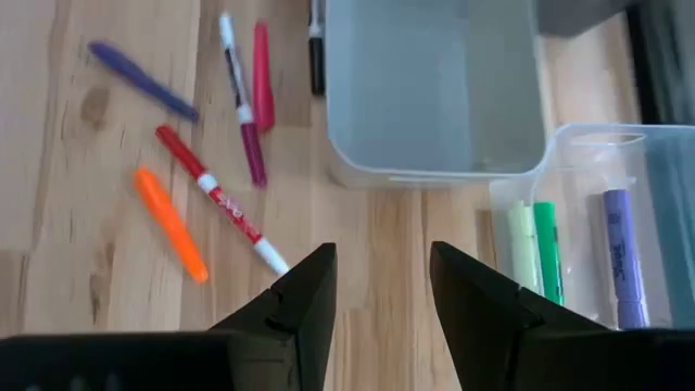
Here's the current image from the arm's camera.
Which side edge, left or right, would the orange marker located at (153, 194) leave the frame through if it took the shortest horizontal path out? left
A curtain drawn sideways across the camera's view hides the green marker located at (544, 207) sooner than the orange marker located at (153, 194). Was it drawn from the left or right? right
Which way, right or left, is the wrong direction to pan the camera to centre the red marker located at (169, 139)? right
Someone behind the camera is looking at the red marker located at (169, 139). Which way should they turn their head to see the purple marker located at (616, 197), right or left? right
